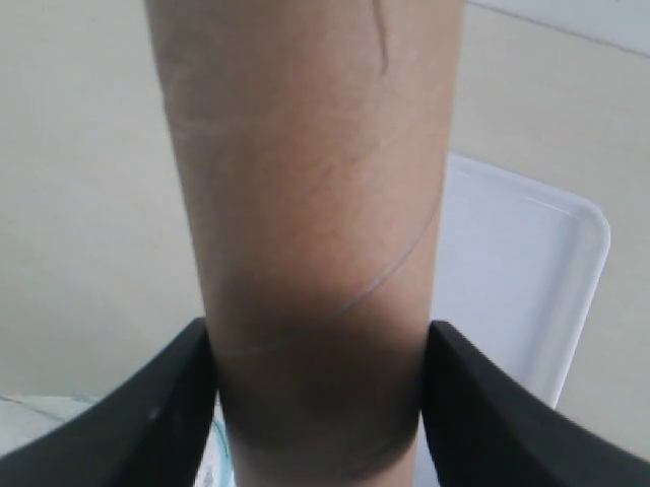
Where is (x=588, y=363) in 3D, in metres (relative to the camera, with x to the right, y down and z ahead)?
(0.183, 0.097, 0.348)

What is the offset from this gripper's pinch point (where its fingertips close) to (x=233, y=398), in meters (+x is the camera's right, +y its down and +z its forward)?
(-0.018, 0.004, -0.018)

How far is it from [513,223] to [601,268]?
0.07 metres

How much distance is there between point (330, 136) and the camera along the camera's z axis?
7.1 cm

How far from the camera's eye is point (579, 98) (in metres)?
0.42

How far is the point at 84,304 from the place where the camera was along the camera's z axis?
16.47 inches

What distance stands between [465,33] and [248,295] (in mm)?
437

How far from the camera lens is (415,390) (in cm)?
10.8

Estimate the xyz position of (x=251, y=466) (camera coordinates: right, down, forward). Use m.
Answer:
(-0.015, 0.052, 0.108)

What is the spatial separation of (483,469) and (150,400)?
0.176 ft

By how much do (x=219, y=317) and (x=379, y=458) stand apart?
4.6 centimetres

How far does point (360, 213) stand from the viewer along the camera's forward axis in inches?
3.08

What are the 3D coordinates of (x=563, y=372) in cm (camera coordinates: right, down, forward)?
(16.4, 10.3, 34.5)

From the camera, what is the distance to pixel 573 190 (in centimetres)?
39.1

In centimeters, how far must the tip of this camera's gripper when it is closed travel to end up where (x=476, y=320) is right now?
27.4

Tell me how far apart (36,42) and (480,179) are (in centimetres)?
47.1

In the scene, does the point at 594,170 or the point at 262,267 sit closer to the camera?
the point at 262,267

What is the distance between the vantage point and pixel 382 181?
0.08 m

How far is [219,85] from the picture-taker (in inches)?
2.71

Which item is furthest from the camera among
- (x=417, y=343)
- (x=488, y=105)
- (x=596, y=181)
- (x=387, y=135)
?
(x=488, y=105)

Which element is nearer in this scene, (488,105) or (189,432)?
(189,432)

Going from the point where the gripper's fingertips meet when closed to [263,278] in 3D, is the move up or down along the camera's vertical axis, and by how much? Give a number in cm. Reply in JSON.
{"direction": "up", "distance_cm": 2.3}

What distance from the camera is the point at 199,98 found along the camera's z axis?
7.1 cm

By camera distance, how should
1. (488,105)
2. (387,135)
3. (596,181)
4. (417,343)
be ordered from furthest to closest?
(488,105)
(596,181)
(417,343)
(387,135)

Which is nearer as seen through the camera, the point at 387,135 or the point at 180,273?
the point at 387,135

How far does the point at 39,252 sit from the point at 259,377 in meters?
0.42

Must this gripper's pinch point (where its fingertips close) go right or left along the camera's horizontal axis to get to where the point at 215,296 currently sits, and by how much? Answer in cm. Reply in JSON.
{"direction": "left", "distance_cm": 1.9}
